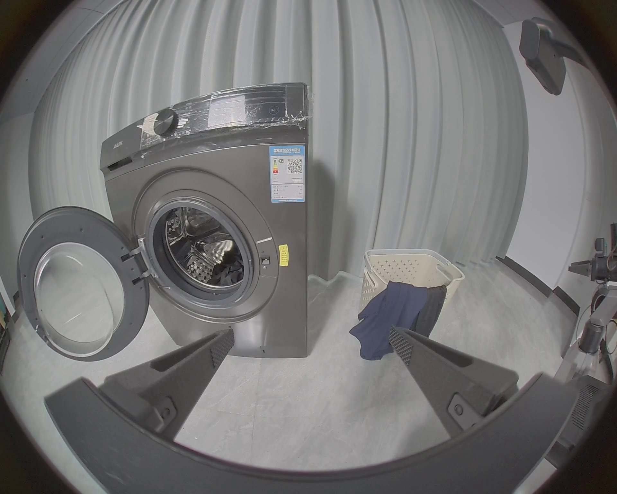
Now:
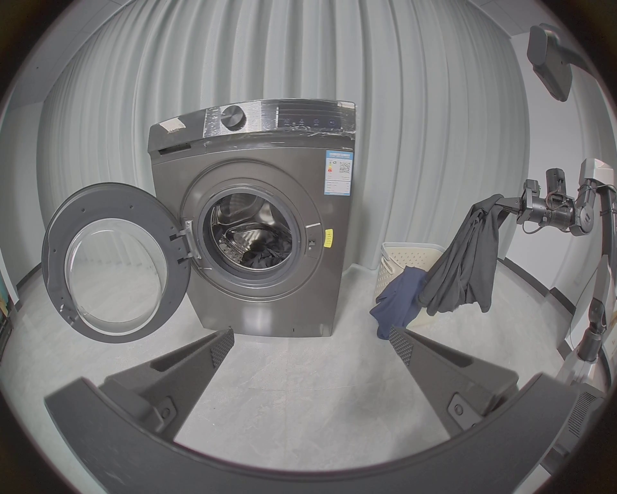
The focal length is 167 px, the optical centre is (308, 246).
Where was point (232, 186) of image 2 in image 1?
[172, 200]
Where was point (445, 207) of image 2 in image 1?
[440, 206]
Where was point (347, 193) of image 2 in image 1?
[301, 199]
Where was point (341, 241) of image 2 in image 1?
[299, 257]
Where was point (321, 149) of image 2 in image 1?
[262, 145]
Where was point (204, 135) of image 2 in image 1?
[141, 146]
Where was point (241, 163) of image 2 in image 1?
[178, 173]
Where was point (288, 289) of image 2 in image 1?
[249, 311]
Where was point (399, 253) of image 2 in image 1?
[387, 262]
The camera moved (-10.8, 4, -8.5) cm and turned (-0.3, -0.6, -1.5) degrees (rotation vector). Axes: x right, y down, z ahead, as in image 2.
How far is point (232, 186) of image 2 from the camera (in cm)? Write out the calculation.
In image 1: (172, 200)
Lens distortion: too large to triangulate
Depth ≈ 40.4 cm
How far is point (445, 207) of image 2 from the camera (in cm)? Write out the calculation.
In image 1: (440, 206)
Lens distortion: too large to triangulate
Depth ≈ 100.3 cm
